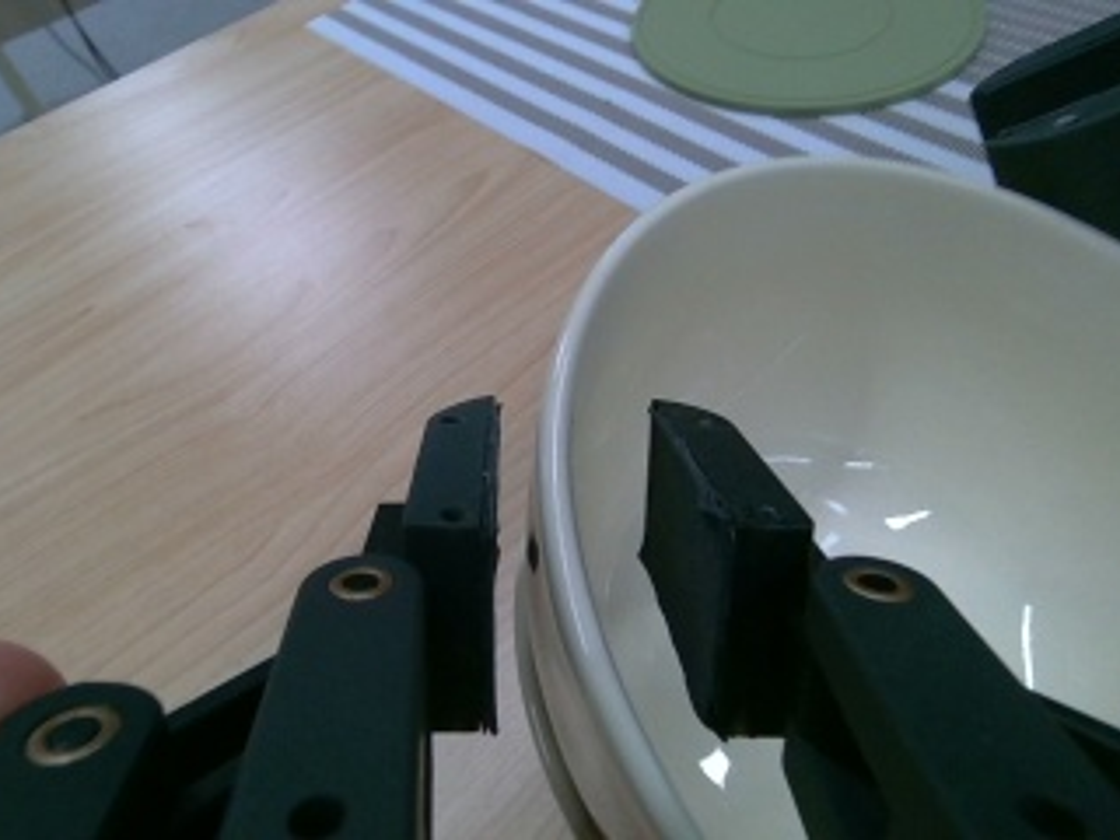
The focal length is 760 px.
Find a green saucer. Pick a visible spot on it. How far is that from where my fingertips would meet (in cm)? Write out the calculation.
Where the fingertips would meet: pixel (572, 470), depth ≈ 11.4 cm
Green saucer: pixel (792, 57), depth ≈ 34.5 cm
Ahead = object depth − fingertip depth = 34.5 − 11.4 = 23.1 cm
Right of the fingertips ≈ 12.0 cm
Down from the fingertips ≈ -17.3 cm
Distance = √(ahead² + right² + down²) = √(23.1² + 12.0² + (-17.3)²) = 31.3 cm
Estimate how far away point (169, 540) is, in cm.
24.0
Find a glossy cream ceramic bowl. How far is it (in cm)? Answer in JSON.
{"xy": [978, 383], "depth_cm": 16.3}
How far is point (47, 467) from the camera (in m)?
0.27
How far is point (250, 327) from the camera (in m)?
0.29
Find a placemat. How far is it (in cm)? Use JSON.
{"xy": [530, 64], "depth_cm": 38.2}
